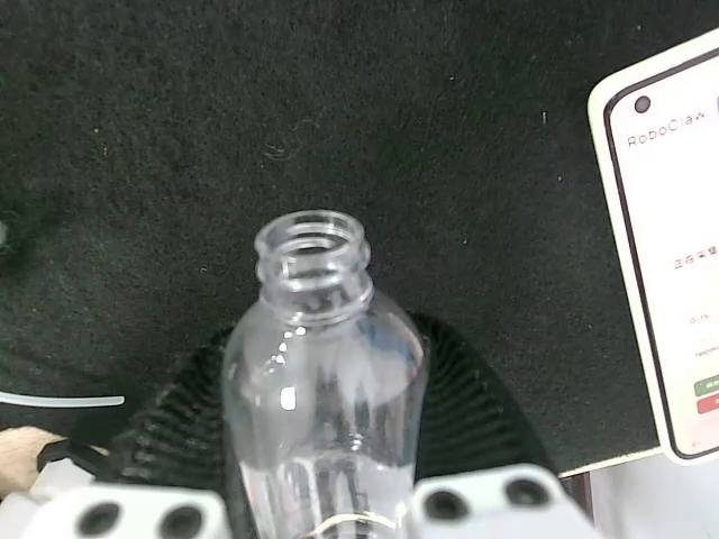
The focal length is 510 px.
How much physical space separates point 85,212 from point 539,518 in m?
0.154

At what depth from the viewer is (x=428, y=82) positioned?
152mm

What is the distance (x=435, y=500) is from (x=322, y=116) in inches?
4.47

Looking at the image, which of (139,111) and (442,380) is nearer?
(442,380)

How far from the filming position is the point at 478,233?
0.562ft

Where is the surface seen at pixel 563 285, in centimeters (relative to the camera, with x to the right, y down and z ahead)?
(7.4, 0.8, 18.1)

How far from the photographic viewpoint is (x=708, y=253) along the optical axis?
0.564 feet

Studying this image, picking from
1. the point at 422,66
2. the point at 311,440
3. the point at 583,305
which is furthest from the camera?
the point at 583,305

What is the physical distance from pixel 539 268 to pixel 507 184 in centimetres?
3.4

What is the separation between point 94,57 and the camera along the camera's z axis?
0.146 m

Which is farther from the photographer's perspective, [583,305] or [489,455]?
[583,305]

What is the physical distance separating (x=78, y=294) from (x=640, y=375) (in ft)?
0.683

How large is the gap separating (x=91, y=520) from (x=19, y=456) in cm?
17.0

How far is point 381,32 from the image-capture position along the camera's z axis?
0.478 feet

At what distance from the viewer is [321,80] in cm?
15.0

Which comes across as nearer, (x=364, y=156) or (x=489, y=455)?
(x=489, y=455)

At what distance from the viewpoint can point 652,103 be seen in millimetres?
152

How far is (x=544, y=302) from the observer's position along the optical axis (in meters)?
0.183

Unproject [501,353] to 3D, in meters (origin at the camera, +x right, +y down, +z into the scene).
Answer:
(0.056, 0.033, 0.191)

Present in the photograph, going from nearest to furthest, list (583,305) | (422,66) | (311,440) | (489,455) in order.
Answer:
(489,455) < (311,440) < (422,66) < (583,305)

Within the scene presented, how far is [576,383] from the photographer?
0.198 m

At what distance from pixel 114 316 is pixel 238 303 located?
0.044m

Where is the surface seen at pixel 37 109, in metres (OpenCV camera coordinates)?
(-0.093, -0.046, 0.151)
